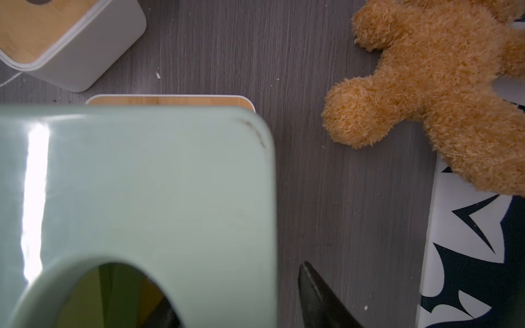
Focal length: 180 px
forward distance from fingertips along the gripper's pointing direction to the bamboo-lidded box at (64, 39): 122 mm
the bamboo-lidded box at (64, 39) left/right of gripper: Left
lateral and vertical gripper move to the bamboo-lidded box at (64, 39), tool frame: 162 mm left; 108 mm up
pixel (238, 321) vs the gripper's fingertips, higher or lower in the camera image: Lower
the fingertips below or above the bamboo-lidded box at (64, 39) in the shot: Below
